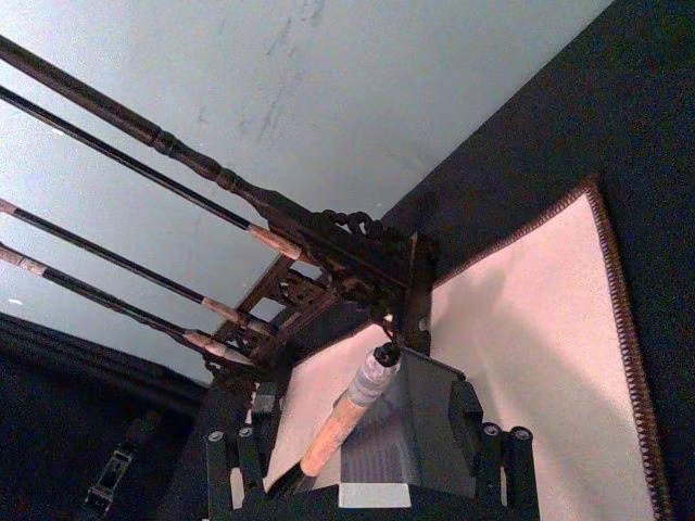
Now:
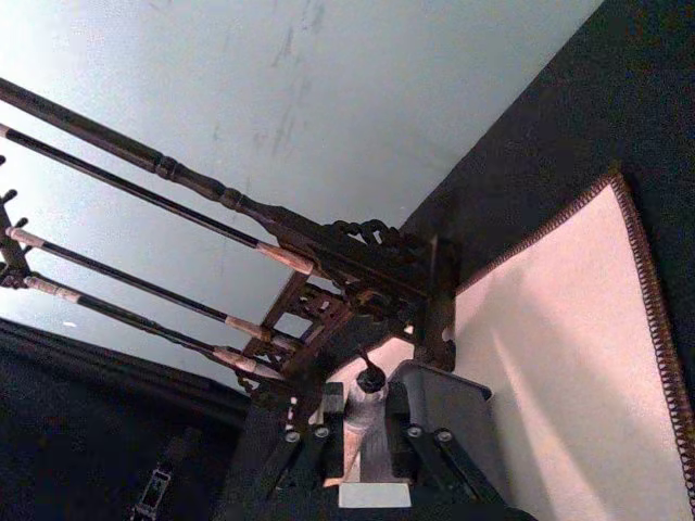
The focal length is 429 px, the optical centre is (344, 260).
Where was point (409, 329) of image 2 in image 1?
[389, 317]
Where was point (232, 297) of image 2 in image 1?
[203, 281]
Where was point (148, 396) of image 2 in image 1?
[98, 380]
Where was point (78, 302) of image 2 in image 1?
[44, 275]
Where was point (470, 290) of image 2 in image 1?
[447, 285]
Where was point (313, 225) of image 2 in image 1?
[304, 211]
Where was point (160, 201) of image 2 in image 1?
[153, 175]
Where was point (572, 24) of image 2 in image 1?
[555, 46]
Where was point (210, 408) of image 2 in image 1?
[163, 395]
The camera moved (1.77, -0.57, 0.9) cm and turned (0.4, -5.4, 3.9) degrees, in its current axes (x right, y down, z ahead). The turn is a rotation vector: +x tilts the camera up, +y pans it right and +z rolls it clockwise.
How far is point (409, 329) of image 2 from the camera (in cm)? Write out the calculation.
Match in image 1: (389, 317)
Lens distortion: small
Without the rotation = (389, 317) rotated by (-0.4, 5.4, -3.9) degrees = (434, 316)
Disparity in x = 434 - 409 = 25 px
Pixels from centre = 434 - 344 = 90 px
Depth = (focal length * move right - pixels from centre * move ahead) / disparity = (429 * 1.77 - 90 * 0.9) / 25 = (759.33 - 81) / 25 = 678.33 / 25 = 27.1 cm
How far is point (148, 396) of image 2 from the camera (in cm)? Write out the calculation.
Match in image 1: (98, 380)
Lens distortion: small
Without the rotation = (98, 380) rotated by (-0.4, 5.4, -3.9) degrees = (157, 392)
Disparity in x = 157 - 148 = 9 px, too small to triangulate
Estimated depth: about 104.5 cm
